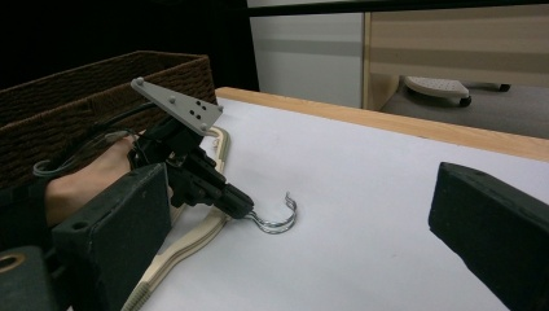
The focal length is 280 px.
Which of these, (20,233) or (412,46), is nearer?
(20,233)

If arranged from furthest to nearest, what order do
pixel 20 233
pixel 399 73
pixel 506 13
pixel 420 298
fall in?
pixel 399 73
pixel 506 13
pixel 20 233
pixel 420 298

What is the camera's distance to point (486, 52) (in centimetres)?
115.3

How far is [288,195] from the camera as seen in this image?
1.162 feet

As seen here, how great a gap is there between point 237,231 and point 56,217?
0.182 meters

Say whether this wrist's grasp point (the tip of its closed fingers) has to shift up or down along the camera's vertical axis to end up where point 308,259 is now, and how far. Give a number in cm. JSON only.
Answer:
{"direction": "down", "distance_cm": 9.6}

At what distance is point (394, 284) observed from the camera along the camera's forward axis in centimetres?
24.2

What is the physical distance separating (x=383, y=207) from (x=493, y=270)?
0.254 m

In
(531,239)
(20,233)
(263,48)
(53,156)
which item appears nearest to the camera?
(531,239)

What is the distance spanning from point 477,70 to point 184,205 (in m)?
1.372

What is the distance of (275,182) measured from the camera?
381mm

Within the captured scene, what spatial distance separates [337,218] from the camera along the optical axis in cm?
31.3

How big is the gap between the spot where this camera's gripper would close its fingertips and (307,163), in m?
0.297

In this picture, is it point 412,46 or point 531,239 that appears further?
point 412,46

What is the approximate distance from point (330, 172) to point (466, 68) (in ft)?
3.973

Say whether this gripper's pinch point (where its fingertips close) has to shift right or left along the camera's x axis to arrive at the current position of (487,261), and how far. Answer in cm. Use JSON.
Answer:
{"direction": "right", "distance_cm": 4.9}

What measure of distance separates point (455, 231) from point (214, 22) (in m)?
1.622

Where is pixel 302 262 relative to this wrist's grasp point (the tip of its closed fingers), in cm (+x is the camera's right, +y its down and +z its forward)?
(1.9, 9.8, 16.1)

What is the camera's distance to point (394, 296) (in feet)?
0.768

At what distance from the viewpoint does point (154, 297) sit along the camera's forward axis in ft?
0.861

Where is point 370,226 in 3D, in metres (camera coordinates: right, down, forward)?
(0.103, 0.075, 0.298)

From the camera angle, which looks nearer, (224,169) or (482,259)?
(482,259)

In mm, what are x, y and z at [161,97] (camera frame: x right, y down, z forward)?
(-96, -49, 240)

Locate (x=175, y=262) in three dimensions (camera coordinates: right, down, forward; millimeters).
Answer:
(-102, 111, 291)

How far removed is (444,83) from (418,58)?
0.540 meters

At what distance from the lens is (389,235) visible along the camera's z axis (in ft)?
0.936

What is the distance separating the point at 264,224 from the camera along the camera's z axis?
31.9 centimetres
